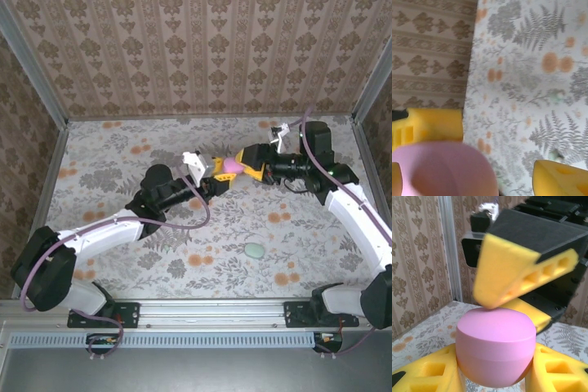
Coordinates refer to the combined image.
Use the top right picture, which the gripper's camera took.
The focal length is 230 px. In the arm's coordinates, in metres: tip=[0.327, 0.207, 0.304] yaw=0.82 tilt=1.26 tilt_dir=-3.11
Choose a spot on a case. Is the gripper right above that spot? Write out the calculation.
Case: at (445, 178)
Going straight down, the gripper lands at: (467, 171)
Offset right in the picture ≈ 0.002 m
Offset up in the picture ≈ -0.002 m
Picture right, in the arm's axes = (cos(yaw), sin(yaw)) = (cos(0.82), sin(0.82)) = (0.682, 0.731)
Picture up, in the arm's axes = (-sin(yaw), cos(yaw)) = (-0.731, 0.682)
Move = offset right × picture right + offset up × picture up = 0.002 × (0.682, 0.731) + (-0.002) × (-0.731, 0.682) = (0.003, 0.000) m
Goal = tip + move = (0.327, 0.207) + (0.003, 0.000) = (0.330, 0.207) m
Length of the move = √(0.003² + 0.000²) = 0.003 m
Lined up (within 0.02 m)? 0.003 < 0.02, so yes
